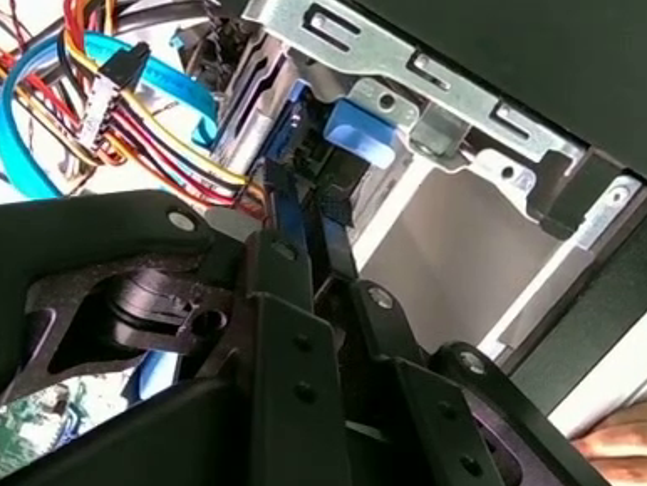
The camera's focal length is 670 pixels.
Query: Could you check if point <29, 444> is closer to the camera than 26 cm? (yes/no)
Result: No
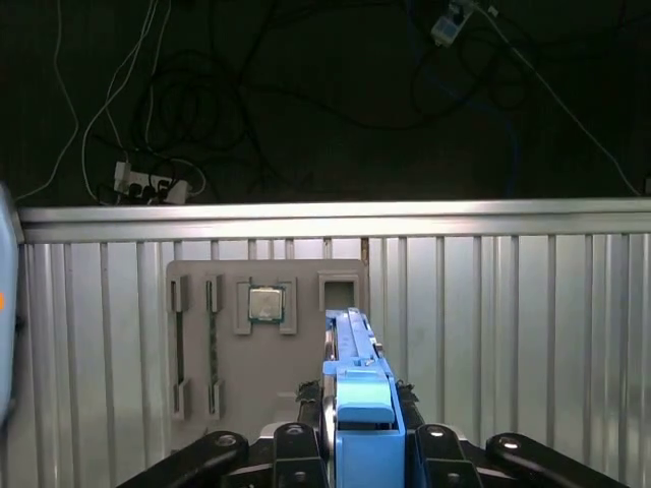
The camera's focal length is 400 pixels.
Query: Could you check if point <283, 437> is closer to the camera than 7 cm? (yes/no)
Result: No
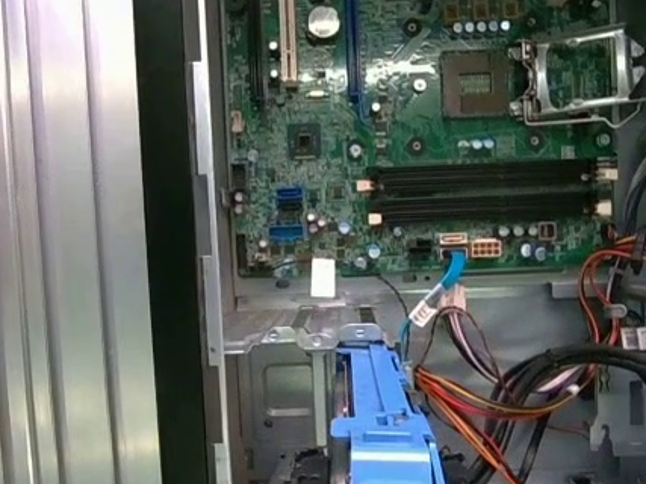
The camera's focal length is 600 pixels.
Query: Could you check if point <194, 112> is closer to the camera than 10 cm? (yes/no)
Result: No
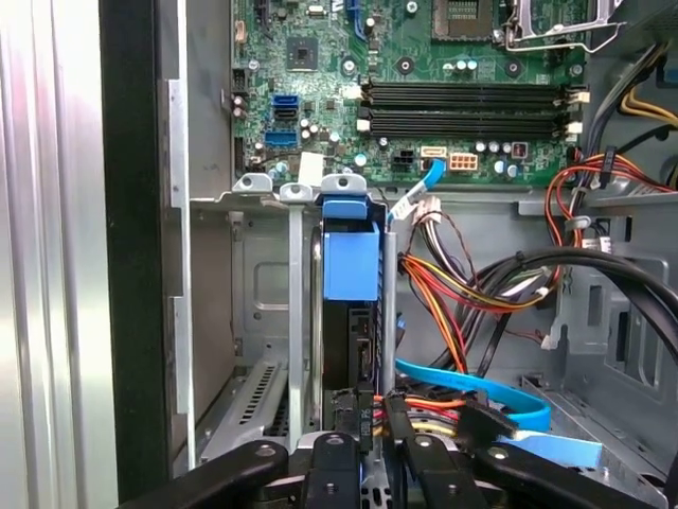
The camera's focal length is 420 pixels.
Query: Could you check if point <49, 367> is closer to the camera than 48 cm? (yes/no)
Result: Yes
